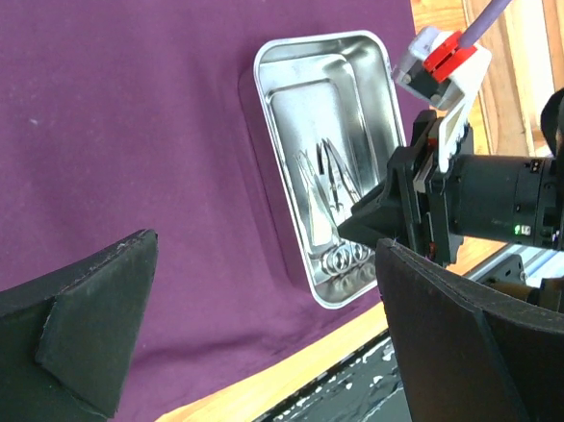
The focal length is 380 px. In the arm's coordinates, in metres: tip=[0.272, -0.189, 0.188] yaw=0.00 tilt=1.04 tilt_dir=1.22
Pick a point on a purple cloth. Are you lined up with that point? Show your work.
Purple cloth: at (100, 128)
Going straight down, the gripper lands at: (156, 229)
Gap right in the image ≈ -0.045 m
Gap up in the image ≈ 0.075 m
Image right, in the arm's axes = (cos(yaw), sin(yaw)) = (cos(0.00), sin(0.00)) = (1.000, 0.000)
Image up, in the arm's axes = (-sin(yaw), cos(yaw)) = (0.000, 1.000)
Move = gap right × image right + gap up × image up = -0.045 × (1.000, 0.000) + 0.075 × (0.000, 1.000) = (-0.045, 0.075) m
Goal = tip + move = (0.272, -0.189) + (-0.045, 0.075) = (0.227, -0.114) m
Length of the move = √((-0.045)² + 0.075²) = 0.087 m
Lined up (within 0.02 m)? 0.087 ≥ 0.02, so no
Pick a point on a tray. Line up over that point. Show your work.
Tray: at (324, 118)
Going straight down, the gripper lands at: (156, 229)
Gap right in the image ≈ 0.167 m
Gap up in the image ≈ 0.115 m
Image right, in the arm's axes = (cos(yaw), sin(yaw)) = (cos(0.00), sin(0.00)) = (1.000, 0.000)
Image up, in the arm's axes = (-sin(yaw), cos(yaw)) = (0.000, 1.000)
Move = gap right × image right + gap up × image up = 0.167 × (1.000, 0.000) + 0.115 × (0.000, 1.000) = (0.167, 0.115) m
Goal = tip + move = (0.272, -0.189) + (0.167, 0.115) = (0.439, -0.074) m
Length of the move = √(0.167² + 0.115²) = 0.203 m
Lined up already (within 0.02 m)? 0.203 ≥ 0.02, so no
